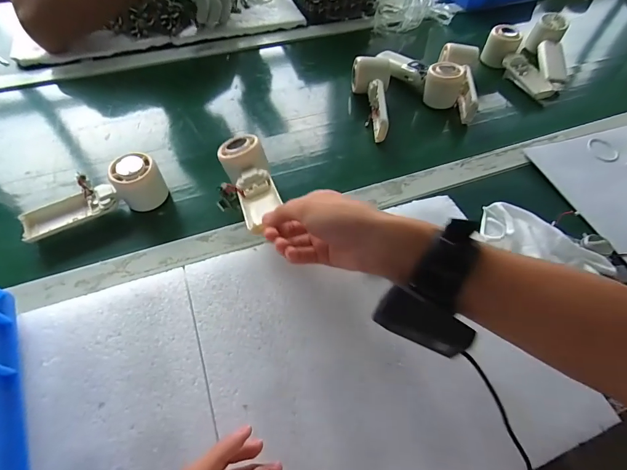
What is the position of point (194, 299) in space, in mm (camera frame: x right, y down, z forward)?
(-118, 64, 353)

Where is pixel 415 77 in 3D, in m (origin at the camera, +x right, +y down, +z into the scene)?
(0.174, -0.270, 0.612)

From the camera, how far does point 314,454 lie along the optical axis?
0.946ft

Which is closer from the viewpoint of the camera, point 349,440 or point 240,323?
point 349,440

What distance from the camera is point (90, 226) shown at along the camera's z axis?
451 millimetres

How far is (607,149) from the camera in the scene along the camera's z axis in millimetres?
549

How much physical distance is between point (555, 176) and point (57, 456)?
65.8 centimetres

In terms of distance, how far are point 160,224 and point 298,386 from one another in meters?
0.281

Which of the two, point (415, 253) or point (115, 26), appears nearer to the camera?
point (415, 253)

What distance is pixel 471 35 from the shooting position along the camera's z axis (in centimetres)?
89.8

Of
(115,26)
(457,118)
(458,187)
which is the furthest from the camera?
(115,26)

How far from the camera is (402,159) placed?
1.716ft

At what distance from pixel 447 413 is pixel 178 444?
0.219 m

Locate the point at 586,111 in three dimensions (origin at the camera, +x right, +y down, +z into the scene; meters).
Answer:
(0.487, -0.220, 0.638)

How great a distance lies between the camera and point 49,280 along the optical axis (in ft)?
1.287

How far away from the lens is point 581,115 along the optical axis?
0.628m

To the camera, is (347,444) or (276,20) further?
(276,20)

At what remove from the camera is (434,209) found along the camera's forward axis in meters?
0.444

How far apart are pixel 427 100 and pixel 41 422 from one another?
2.106 ft

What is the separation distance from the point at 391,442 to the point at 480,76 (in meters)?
0.687

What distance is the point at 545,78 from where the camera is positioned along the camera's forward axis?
65.1 cm

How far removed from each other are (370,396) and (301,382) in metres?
0.061

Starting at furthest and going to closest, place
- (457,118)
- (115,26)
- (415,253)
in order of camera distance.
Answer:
1. (115,26)
2. (457,118)
3. (415,253)
